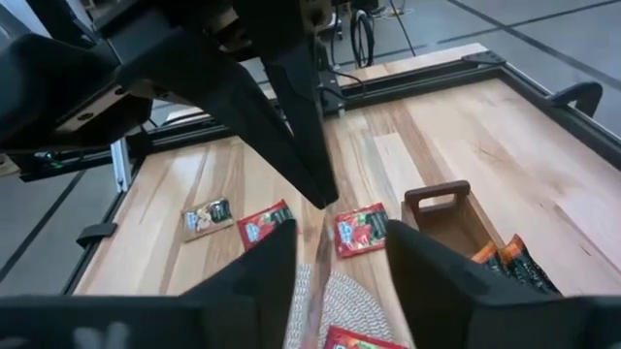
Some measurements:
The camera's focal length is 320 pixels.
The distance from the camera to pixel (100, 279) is 426 millimeters.
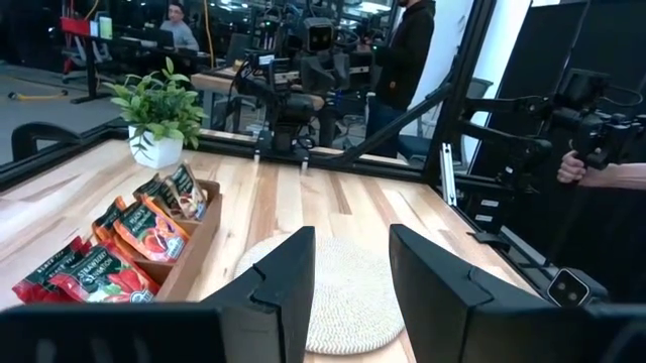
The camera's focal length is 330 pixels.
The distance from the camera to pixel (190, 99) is 574 millimeters.
